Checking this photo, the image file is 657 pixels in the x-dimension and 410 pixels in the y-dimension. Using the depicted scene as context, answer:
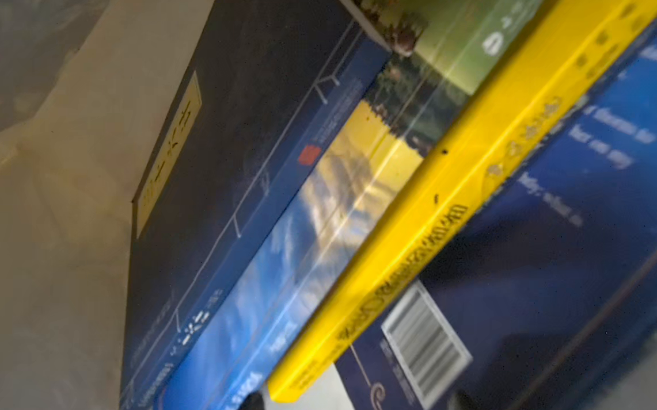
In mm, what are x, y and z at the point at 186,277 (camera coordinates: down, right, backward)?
(24, -49, -139)

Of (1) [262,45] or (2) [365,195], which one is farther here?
(1) [262,45]

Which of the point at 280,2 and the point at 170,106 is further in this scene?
the point at 170,106

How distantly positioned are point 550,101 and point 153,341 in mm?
150

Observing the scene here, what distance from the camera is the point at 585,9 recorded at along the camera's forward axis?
0.071 meters

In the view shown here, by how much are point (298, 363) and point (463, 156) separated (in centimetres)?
7.3

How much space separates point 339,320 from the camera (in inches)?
4.25

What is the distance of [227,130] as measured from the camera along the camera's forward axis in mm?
141

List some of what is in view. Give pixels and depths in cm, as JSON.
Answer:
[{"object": "yellow book", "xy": [460, 167], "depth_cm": 8.7}]

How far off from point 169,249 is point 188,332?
3.7 cm

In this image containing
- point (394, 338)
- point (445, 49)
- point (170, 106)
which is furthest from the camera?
point (170, 106)

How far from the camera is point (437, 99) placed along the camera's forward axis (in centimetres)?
7.8

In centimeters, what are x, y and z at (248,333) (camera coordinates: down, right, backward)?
(3.4, -2.3, -11.4)

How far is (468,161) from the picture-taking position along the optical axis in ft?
0.281

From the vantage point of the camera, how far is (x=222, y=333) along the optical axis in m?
0.125

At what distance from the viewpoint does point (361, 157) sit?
9.1 cm

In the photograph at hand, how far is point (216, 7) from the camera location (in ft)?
0.606

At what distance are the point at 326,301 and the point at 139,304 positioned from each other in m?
0.104
